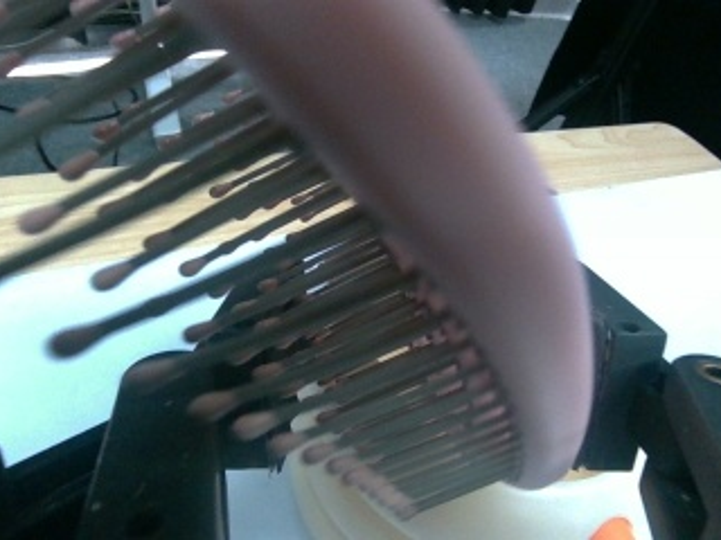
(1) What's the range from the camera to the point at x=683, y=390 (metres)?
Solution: Around 0.068 metres.
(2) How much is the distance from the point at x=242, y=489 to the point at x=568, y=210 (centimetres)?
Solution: Around 27.4 centimetres.
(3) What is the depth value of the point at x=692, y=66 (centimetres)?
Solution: Around 97.9 centimetres.
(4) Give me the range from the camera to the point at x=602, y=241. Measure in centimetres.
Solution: Around 32.0 centimetres.
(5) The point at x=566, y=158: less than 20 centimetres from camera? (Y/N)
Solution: N.
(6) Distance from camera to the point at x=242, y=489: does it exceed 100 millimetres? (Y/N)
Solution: Y.
